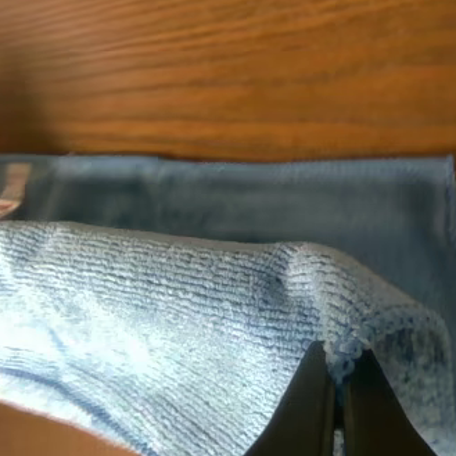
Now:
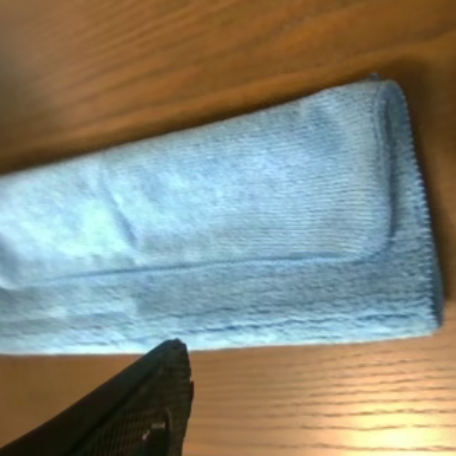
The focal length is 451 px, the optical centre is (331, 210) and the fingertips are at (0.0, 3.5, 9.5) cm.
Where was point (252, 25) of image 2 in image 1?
[321, 57]
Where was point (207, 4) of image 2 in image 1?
[271, 22]
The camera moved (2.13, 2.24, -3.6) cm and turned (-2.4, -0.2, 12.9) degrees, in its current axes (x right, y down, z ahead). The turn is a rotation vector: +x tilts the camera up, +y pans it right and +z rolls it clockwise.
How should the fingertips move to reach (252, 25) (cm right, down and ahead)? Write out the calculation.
Match in image 1: (321, 57)
Lens distortion: small
Corrected for the turn = (321, 57) rotated by (2.4, 0.2, -12.9) degrees = (286, 42)
Parallax in x = 286 − 252 = 34 px
Pixels from centre = 286 − 331 = -45 px
Depth = (focal length × move right − pixels from centre × move ahead) ÷ parallax = (451 × 2.13 − (-45) × (-3.6)) ÷ 34 = (960.63 − 162) ÷ 34 = 798.63 ÷ 34 = 23.5 cm
Right of the camera = (x − centre x) × depth ÷ focal length = (252 − 331) × 23.5 ÷ 451 = -4.1 cm
Down from the camera = (y − centre y) × depth ÷ focal length = (25 − 210) × 23.5 ÷ 451 = -9.6 cm
Offset = (right, down, depth) − fingertips = (-4.1, -9.6, 23.5) − (0.0, 3.5, 9.5) = (-4.1, -13.1, 14.0) cm
Is that point where the fingertips would close? no
